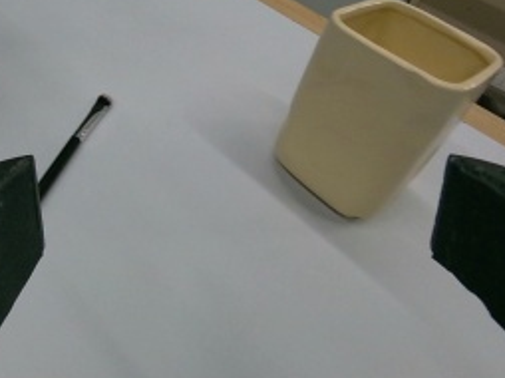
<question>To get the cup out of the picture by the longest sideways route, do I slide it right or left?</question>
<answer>left</answer>
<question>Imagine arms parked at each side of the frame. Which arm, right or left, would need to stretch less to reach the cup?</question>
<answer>right</answer>
